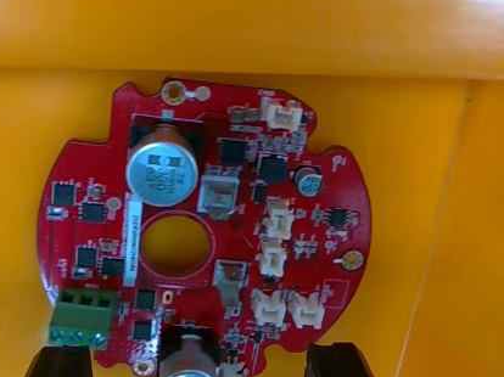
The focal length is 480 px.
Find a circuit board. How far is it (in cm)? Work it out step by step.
Position in the image: (286, 245)
Edges: (38, 220), (369, 239)
Size in the image = sqrt((369 - 38)**2 + (239 - 220)**2) = 332 px
Physical size ~ 9.1 cm
Distance = focal length * physical size / size in the image = 480 * 9.1 / 332 = 13.2 cm
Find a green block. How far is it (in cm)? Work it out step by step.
Position in the image: (74, 318)
Edges: (53, 315), (111, 321)
Size in the image = sqrt((111 - 53)**2 + (321 - 315)**2) = 58 px
Physical size ~ 1.5 cm
Distance = focal length * physical size / size in the image = 480 * 1.5 / 58 = 12.4 cm
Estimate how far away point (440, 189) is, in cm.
15.0
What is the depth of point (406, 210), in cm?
15.0
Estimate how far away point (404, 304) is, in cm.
16.3
